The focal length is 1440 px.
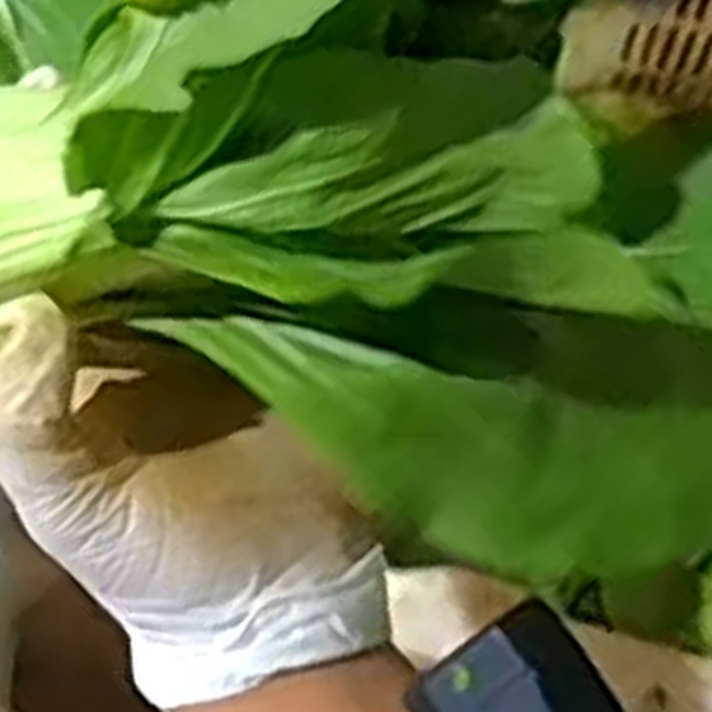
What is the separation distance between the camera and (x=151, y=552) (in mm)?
314

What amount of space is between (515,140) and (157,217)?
0.237 ft

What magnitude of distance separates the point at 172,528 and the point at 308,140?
0.096 m

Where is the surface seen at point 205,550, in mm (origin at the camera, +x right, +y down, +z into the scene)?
(-33, 42, 319)

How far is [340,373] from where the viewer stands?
1.046 feet

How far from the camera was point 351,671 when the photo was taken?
1.096 ft

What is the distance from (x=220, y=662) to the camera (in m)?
0.325

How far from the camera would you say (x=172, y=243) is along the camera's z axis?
0.292 m

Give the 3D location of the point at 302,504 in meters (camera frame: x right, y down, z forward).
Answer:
(-0.013, 0.034, 0.341)

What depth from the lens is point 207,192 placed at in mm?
282

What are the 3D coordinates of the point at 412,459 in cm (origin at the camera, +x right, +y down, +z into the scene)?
(1.2, 2.2, 32.6)

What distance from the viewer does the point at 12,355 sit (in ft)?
0.968

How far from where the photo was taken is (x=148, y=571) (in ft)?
1.030

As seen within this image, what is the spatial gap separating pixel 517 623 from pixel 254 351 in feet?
0.258

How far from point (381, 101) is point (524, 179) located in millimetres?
34

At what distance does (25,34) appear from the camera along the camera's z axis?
68.6cm
